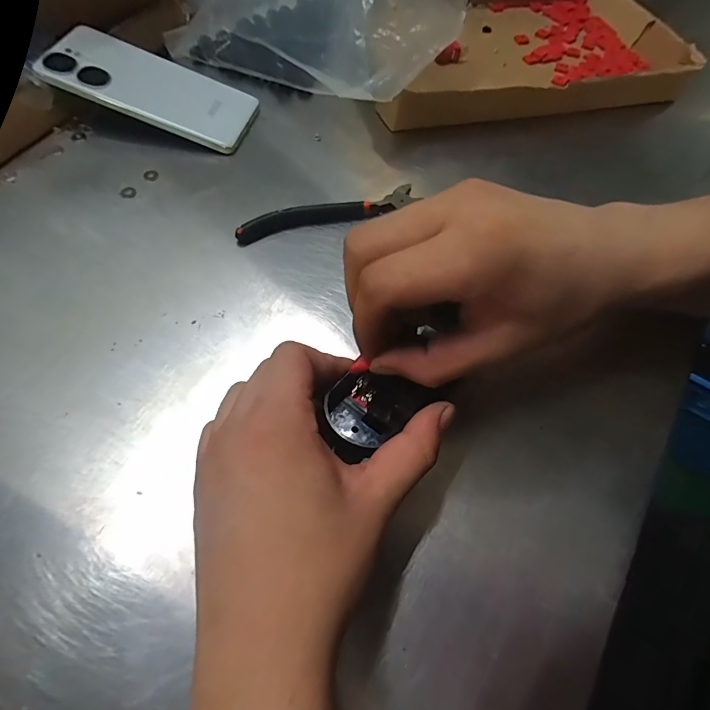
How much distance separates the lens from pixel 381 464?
0.175 meters

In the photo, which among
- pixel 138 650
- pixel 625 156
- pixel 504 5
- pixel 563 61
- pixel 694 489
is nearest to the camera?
pixel 138 650

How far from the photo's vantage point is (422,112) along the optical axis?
354mm

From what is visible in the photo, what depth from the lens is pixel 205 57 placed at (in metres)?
0.392

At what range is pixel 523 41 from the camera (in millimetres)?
448

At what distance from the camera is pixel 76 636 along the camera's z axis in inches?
8.92

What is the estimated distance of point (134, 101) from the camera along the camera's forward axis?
0.328 metres

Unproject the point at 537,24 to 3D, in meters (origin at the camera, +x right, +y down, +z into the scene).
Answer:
(0.210, -0.381, 0.463)

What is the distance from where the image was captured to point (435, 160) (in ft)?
1.261

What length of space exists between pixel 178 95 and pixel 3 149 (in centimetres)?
14.2

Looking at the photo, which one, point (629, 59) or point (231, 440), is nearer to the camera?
point (231, 440)

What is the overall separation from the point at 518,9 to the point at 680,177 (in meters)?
0.282

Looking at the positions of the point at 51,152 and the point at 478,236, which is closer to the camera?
the point at 478,236

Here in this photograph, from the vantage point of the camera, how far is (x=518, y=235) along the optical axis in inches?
5.76

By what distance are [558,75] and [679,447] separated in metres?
1.091

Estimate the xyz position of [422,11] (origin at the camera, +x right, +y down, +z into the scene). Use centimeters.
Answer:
(6.5, -33.3, 38.9)

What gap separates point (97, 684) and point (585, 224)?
12.92 inches

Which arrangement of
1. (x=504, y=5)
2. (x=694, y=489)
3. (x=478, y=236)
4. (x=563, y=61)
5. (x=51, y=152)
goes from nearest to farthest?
1. (x=478, y=236)
2. (x=51, y=152)
3. (x=563, y=61)
4. (x=504, y=5)
5. (x=694, y=489)

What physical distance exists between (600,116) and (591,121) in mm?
14

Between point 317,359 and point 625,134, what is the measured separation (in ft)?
1.344

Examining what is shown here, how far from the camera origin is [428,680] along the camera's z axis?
26.5 cm

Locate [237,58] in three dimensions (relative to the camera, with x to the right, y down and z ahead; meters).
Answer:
(-0.110, -0.277, 0.374)

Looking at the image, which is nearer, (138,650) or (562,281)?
(562,281)
